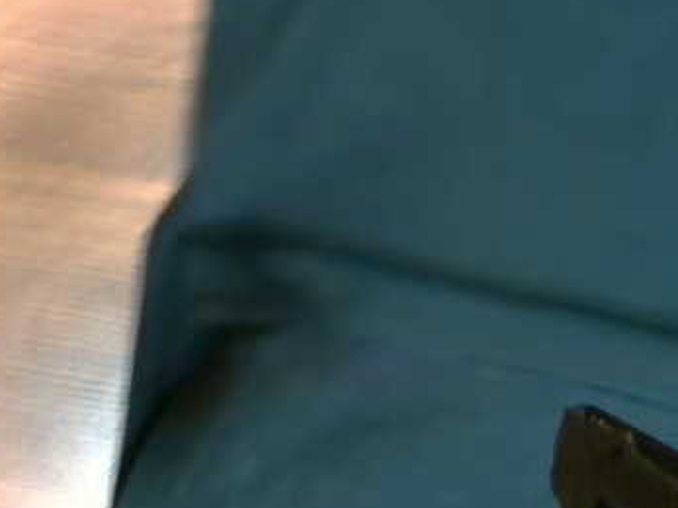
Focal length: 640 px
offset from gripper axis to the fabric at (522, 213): 10.1 centimetres to the right; 3.8 centimetres down
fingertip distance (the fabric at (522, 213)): 18.1 centimetres
